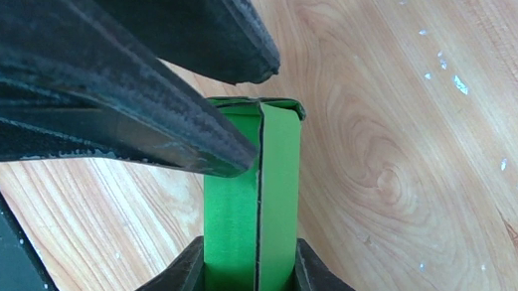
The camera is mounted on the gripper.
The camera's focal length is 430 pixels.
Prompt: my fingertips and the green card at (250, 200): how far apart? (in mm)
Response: About 52 millimeters

